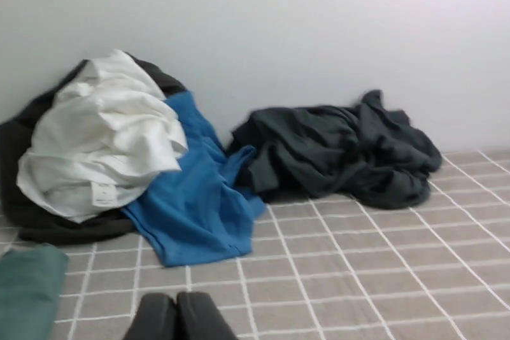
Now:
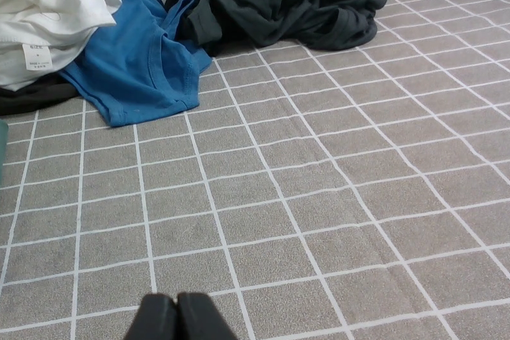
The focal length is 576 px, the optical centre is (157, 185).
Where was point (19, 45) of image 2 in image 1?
[88, 182]
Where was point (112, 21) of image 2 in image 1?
[177, 167]
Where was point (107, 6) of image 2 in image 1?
[173, 153]
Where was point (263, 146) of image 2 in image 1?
[314, 302]
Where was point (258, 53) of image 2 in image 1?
[312, 204]
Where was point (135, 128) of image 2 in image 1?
[188, 269]
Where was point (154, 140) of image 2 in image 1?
[206, 284]
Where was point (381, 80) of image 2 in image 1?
[434, 245]
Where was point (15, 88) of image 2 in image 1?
[79, 221]
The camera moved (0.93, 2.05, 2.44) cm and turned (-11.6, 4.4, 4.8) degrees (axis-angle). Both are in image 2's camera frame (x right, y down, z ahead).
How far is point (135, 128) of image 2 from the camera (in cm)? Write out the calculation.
Same point in image 1: (188, 269)
Lens distortion: small
With the camera's turn undone = (188, 269) rotated by (11.6, -4.4, -4.8) degrees = (146, 151)
Disparity in y = 151 - 128 = 23 px
Pixels from centre = 151 - 185 = -34 px
Depth = (focal length * move down - pixels from centre * move ahead) / disparity = (576 * 2.05 - (-34) * 2.44) / 23 = (1180.8 - (-82.96)) / 23 = 1263.76 / 23 = 54.9 cm
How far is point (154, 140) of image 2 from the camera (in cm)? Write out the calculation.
Same point in image 1: (206, 284)
Lens distortion: small
With the camera's turn undone = (206, 284) rotated by (11.6, -4.4, -4.8) degrees = (164, 164)
Disparity in y = 164 - 140 = 24 px
Pixels from centre = 164 - 185 = -21 px
Depth = (focal length * move down - pixels from centre * move ahead) / disparity = (576 * 2.05 - (-21) * 2.44) / 24 = (1180.8 - (-51.24)) / 24 = 1232.04 / 24 = 51.3 cm
